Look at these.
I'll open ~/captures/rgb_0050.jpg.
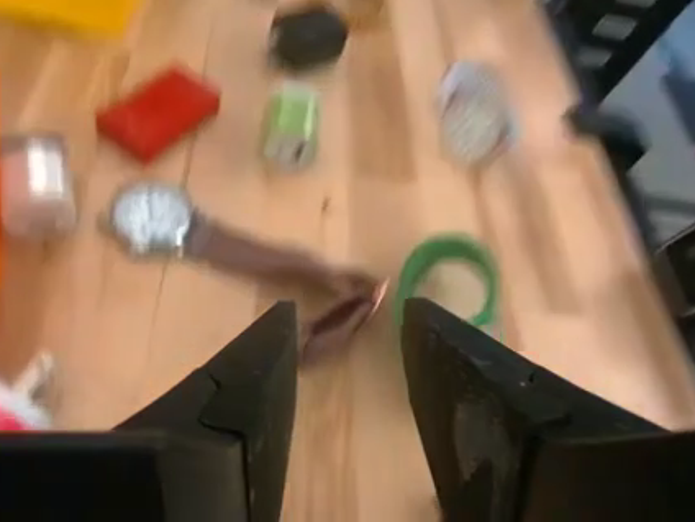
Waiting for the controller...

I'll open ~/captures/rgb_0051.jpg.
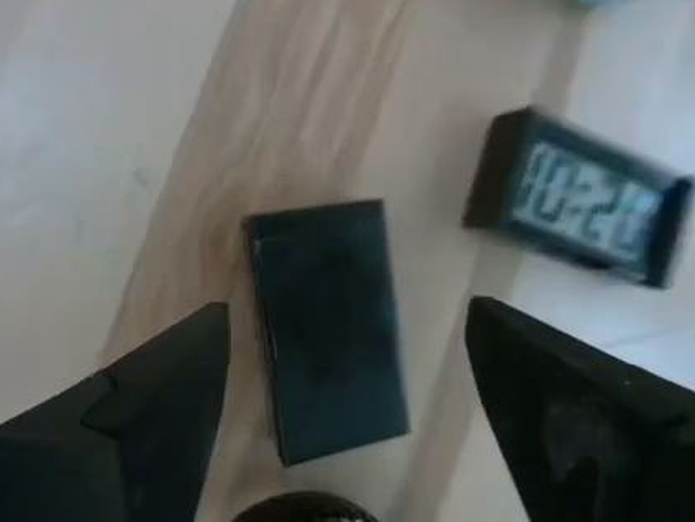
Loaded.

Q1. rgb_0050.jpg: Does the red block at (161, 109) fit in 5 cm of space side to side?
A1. Yes.

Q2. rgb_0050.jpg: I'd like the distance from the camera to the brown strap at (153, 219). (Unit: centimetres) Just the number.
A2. 25.3

